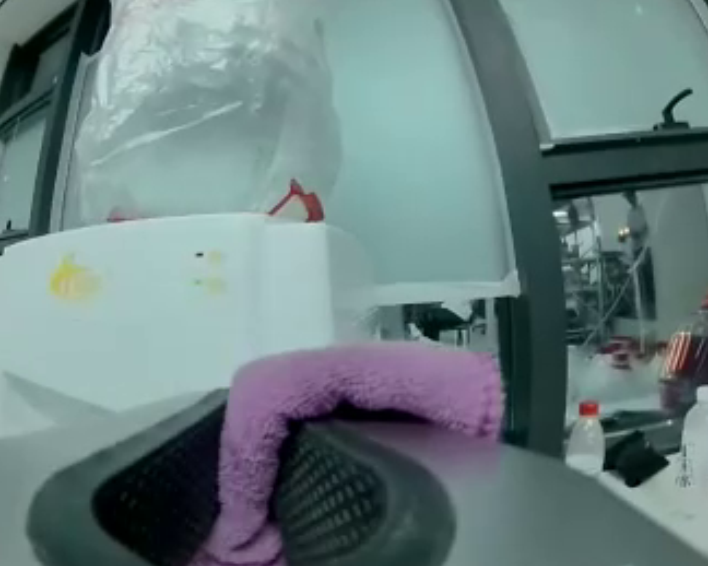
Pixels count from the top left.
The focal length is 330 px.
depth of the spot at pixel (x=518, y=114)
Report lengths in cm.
It's roughly 66.9 centimetres from the lens.
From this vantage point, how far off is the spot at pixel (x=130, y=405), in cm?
It's roughly 13.5 centimetres from the lens.
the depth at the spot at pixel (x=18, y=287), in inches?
Approximately 6.2 inches.
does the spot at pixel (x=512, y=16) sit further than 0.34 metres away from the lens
yes
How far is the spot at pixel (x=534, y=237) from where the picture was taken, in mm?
Approximately 663 millimetres.
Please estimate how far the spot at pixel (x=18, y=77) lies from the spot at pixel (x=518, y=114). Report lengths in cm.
274.7 centimetres
